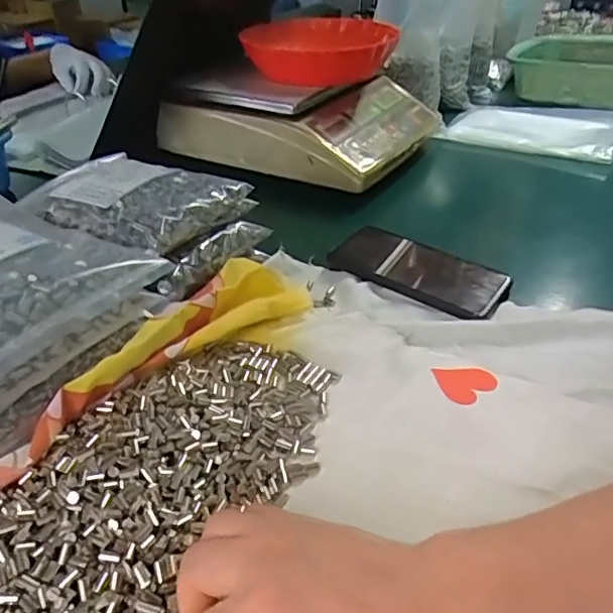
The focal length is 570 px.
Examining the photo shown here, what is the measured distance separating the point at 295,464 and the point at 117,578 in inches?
4.87

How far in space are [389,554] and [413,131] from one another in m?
0.64

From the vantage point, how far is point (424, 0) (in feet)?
2.84

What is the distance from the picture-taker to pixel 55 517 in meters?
0.31

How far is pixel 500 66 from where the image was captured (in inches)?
42.22

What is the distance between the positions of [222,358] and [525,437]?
0.23 metres

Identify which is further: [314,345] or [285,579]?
[314,345]

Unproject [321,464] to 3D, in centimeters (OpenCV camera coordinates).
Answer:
(0.9, 10.2, 36.5)

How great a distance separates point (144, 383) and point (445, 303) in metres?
0.26

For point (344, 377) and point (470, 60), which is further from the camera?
point (470, 60)

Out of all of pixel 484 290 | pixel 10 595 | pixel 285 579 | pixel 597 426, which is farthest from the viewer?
pixel 484 290

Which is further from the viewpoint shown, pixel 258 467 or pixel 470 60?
pixel 470 60

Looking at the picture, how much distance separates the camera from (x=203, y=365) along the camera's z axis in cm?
43.4

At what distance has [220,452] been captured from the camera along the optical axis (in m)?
0.36

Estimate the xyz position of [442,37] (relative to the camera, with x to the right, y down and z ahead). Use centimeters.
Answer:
(22.8, -45.3, 95.2)

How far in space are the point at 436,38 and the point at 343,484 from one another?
0.80m

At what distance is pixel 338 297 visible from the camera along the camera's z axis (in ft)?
1.71

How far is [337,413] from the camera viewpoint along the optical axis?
1.321ft

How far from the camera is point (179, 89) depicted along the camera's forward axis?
0.74 m

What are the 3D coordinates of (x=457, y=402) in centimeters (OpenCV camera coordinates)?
(10.9, 7.0, 41.0)

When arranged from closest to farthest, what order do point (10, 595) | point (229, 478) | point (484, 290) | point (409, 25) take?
point (10, 595), point (229, 478), point (484, 290), point (409, 25)

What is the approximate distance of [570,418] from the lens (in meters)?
0.39

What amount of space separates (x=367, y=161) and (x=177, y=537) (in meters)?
0.51
